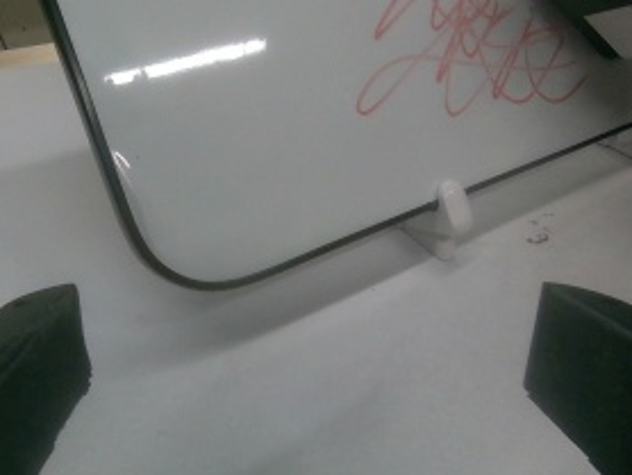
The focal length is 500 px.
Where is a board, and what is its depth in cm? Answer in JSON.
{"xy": [285, 117], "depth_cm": 17.9}
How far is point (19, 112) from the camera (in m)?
0.300
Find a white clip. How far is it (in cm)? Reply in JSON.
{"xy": [442, 223], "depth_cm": 21.0}
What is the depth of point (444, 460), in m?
0.159
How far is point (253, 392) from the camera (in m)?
0.174
